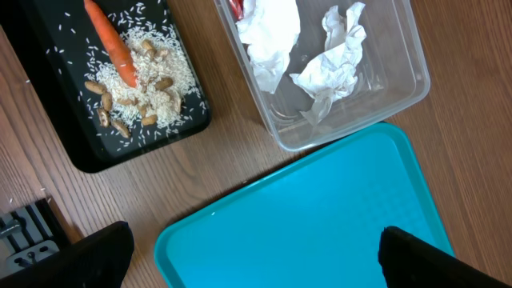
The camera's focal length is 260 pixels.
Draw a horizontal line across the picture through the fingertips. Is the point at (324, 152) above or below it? above
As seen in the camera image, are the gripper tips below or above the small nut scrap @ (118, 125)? below
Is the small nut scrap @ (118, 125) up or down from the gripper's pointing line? down
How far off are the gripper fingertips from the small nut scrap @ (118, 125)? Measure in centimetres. 32.2
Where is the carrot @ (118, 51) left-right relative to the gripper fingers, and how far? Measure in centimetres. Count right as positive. -17.3
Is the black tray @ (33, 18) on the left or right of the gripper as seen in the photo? left
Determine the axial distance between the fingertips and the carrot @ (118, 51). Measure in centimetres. 26.6
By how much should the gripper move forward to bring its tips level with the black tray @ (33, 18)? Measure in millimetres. 293
